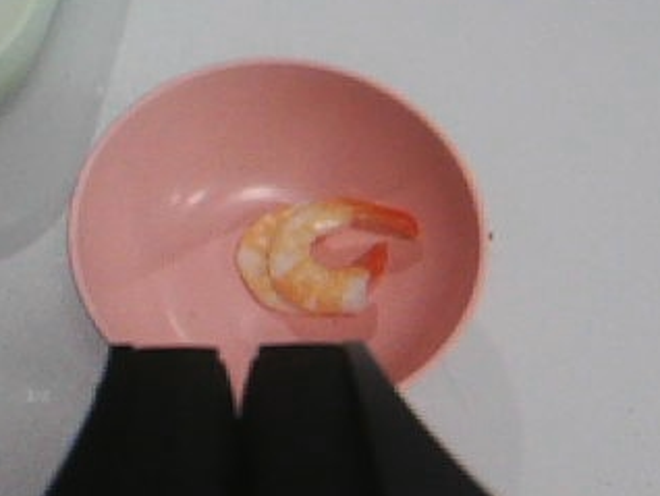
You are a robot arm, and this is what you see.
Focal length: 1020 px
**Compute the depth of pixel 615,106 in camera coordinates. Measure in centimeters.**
It's about 43.8 cm away.

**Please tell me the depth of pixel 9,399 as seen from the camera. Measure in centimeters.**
Maybe 35.6 cm.

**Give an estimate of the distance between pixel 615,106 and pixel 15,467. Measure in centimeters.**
Somewhere around 27.7 cm.

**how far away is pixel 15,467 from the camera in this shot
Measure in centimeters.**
It's roughly 34.5 cm from the lens.

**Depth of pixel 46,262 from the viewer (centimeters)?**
It's roughly 38.1 cm from the lens.

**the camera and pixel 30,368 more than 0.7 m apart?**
no

